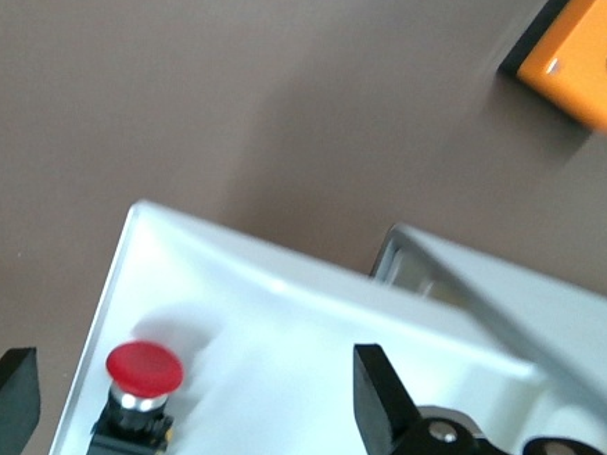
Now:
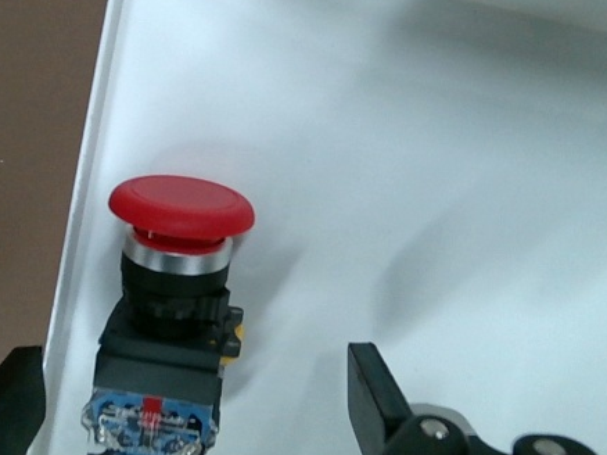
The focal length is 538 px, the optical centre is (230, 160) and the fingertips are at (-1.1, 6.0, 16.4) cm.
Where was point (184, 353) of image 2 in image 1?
[137, 447]
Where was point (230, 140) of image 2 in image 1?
[175, 319]
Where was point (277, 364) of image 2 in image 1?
[189, 446]
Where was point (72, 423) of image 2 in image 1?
out of view
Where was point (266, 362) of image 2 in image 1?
[184, 448]
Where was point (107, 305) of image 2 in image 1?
[96, 411]
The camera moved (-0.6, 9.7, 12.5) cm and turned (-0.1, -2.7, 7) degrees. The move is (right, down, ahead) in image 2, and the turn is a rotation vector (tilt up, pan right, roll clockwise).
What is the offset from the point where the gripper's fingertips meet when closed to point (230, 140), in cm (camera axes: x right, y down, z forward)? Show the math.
Match in image 1: (175, 319)
Lens distortion: small
Corrected for the turn = (175, 319) rotated by (0.1, 2.7, -7) degrees = (220, 321)
Disparity in y = 321 − 140 = 181 px
Pixels from centre = 321 − 160 = 161 px
Depth = (focal length × move down − pixels from centre × move ahead) / disparity = (538 × 9.7 − 161 × 12.5) / 181 = (5218.6 − 2012.5) / 181 = 3206.1 / 181 = 17.7 cm
Right of the camera = (x − centre x) × depth / focal length = (230 − 230) × 17.7 / 538 = 0.0 cm
Down from the camera = (y − centre y) × depth / focal length = (140 − 160) × 17.7 / 538 = -0.7 cm
From the fingertips = (right, down, depth) − fingertips = (0.0, -0.7, 17.7) − (-1.1, 6.0, 16.4) = (1.1, -6.7, 1.3) cm
Is that point where the fingertips would close? no
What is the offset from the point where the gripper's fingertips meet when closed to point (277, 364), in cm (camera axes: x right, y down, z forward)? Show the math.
Match in image 1: (189, 446)
Lens distortion: small
Corrected for the turn = (189, 446) rotated by (0.1, 2.7, -7) degrees = (249, 446)
Disparity in y = 446 − 364 = 82 px
Pixels from centre = 446 − 160 = 286 px
Depth = (focal length × move down − pixels from centre × move ahead) / disparity = (538 × 9.7 − 286 × 12.5) / 82 = (5218.6 − 3575) / 82 = 1643.6 / 82 = 20.0 cm
Right of the camera = (x − centre x) × depth / focal length = (277 − 230) × 20.0 / 538 = 1.7 cm
Down from the camera = (y − centre y) × depth / focal length = (364 − 160) × 20.0 / 538 = 7.6 cm
From the fingertips = (right, down, depth) − fingertips = (1.7, 7.6, 20.0) − (-1.1, 6.0, 16.4) = (2.8, 1.6, 3.6) cm
Is that point where the fingertips would close? no
